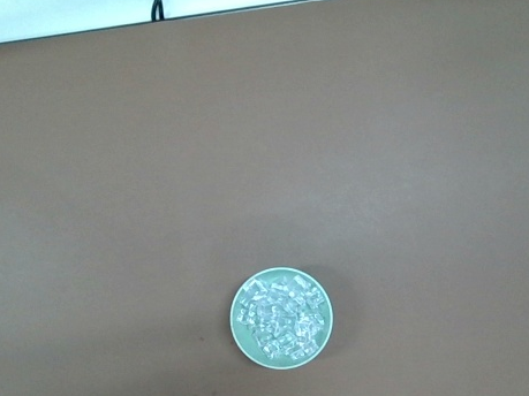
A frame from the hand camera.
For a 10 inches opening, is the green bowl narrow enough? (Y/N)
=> Y
